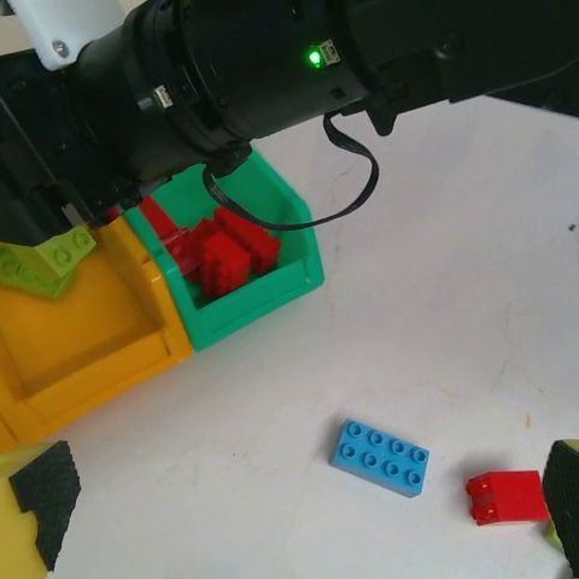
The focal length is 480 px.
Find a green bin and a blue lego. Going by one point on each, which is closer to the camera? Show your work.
Green bin: pixel (253, 186), depth ≈ 39.9 cm
Blue lego: pixel (368, 452), depth ≈ 32.6 cm
Compare the depths: 32.6 < 39.9
Answer: blue lego
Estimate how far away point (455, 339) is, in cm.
41.1
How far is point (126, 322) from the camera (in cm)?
37.1
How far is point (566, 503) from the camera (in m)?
0.086
